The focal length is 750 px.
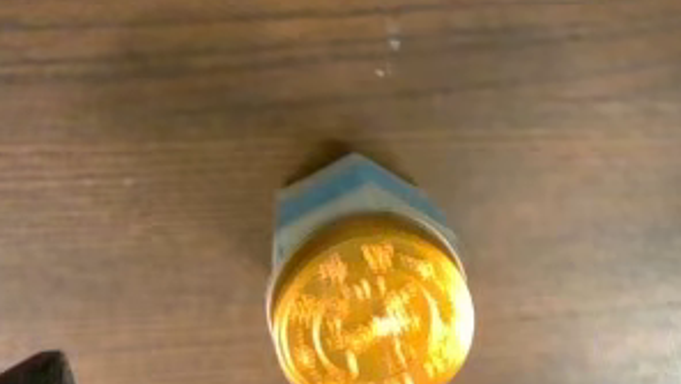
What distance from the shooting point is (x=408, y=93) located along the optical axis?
18.7cm

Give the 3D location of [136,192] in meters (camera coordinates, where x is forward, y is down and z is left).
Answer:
(0.189, -0.001, 0.048)

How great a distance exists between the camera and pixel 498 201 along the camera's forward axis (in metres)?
0.20

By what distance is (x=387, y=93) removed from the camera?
0.19 m

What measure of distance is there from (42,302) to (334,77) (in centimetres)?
8.9

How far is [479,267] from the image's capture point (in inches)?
7.95

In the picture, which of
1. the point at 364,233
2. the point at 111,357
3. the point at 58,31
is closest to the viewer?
the point at 364,233

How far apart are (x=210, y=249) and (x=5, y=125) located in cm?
5.5

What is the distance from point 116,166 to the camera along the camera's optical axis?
18.7cm

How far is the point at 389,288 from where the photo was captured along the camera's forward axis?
145 millimetres

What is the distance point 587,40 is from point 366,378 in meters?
0.10

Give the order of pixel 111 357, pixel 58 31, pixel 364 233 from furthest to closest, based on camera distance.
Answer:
pixel 111 357 → pixel 58 31 → pixel 364 233

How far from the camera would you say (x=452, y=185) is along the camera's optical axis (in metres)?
0.19

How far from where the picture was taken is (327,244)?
144 mm

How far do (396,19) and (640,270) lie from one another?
0.10 metres

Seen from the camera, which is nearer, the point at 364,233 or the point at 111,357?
the point at 364,233

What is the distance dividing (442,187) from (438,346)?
2.19 inches

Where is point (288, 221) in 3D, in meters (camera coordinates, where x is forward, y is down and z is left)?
(0.166, 0.006, 0.011)

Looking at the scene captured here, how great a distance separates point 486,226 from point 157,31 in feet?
0.31

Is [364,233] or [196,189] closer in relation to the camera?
[364,233]

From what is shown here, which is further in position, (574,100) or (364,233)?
(574,100)

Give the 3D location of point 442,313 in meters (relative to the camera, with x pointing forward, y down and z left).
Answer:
(0.147, 0.024, -0.020)

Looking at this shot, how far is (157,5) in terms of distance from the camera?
0.581 feet
